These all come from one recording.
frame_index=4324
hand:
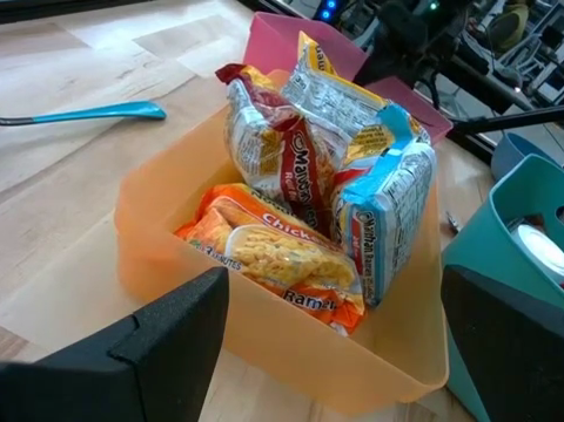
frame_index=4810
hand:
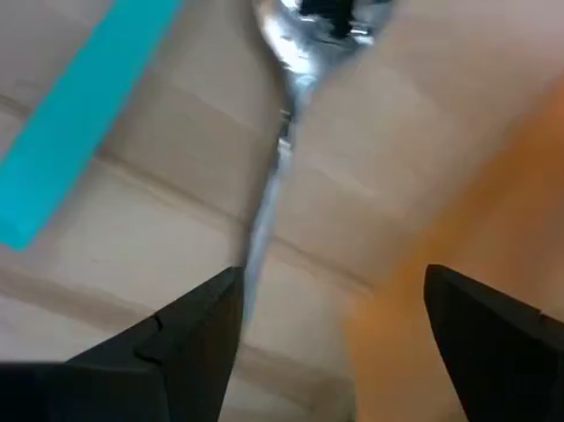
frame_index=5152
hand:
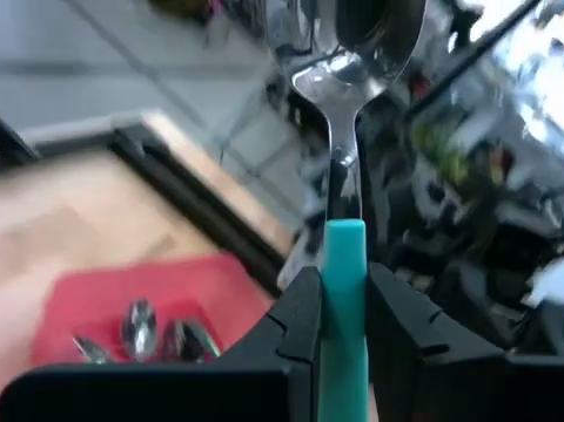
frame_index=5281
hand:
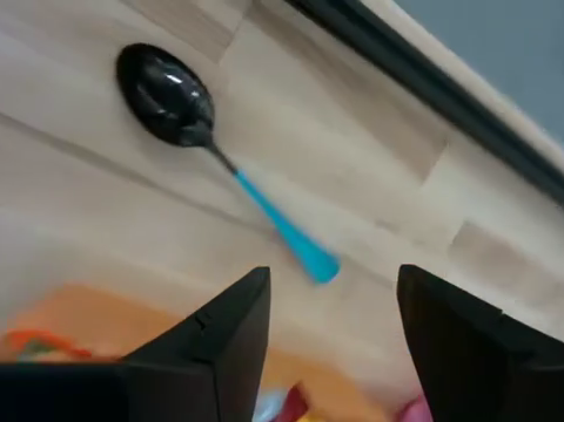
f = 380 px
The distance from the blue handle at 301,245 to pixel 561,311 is 30 centimeters.
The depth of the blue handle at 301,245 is 27 centimeters.
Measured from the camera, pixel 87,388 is 4 centimeters away.
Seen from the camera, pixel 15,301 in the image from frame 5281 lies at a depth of 24 centimeters.
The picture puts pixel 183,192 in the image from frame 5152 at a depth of 52 centimeters.
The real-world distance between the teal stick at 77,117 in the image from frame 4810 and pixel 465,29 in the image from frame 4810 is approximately 14 centimeters.
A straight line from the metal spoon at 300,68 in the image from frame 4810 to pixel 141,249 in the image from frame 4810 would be 9 centimeters long.
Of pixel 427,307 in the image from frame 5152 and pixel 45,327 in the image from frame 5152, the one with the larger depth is pixel 45,327 in the image from frame 5152.
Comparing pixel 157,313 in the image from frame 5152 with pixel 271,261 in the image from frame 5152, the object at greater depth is pixel 271,261 in the image from frame 5152.
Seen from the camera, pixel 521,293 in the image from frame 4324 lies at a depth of 8 centimeters.
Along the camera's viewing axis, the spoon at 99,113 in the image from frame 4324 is 30 centimeters out.
